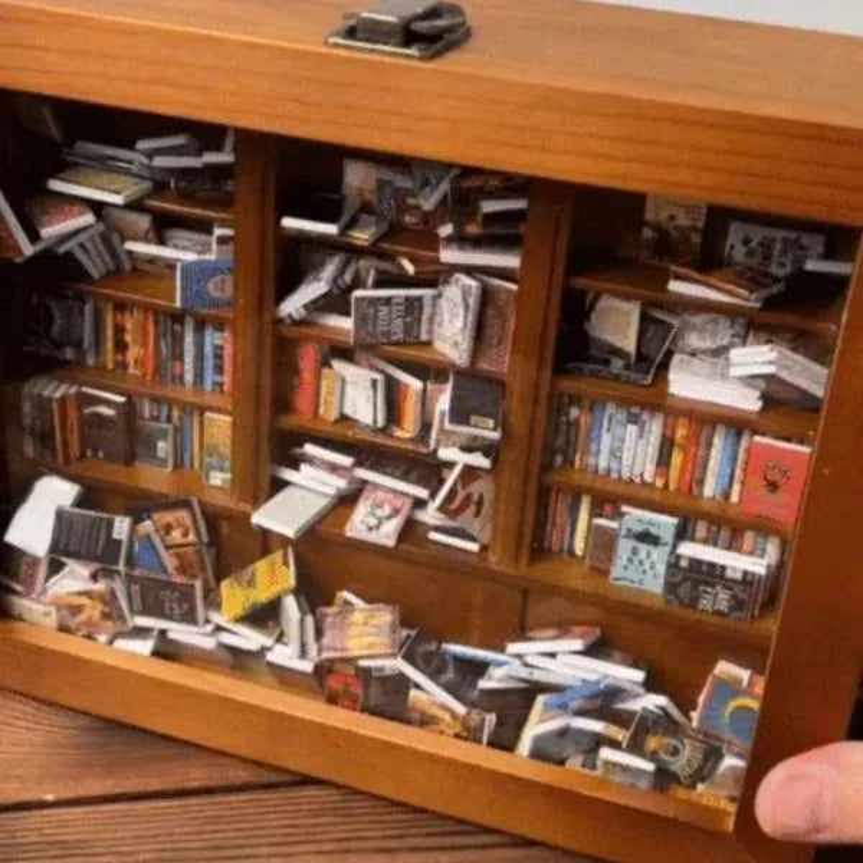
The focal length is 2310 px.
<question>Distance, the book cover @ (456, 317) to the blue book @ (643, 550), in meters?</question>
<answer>0.062</answer>
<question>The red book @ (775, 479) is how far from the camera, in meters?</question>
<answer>0.461</answer>
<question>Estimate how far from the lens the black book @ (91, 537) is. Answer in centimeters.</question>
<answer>50.4</answer>
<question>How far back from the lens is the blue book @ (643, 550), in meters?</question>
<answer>0.479</answer>
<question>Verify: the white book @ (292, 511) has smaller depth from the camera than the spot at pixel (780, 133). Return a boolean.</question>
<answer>False</answer>
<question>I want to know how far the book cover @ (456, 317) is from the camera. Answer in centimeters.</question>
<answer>47.4</answer>
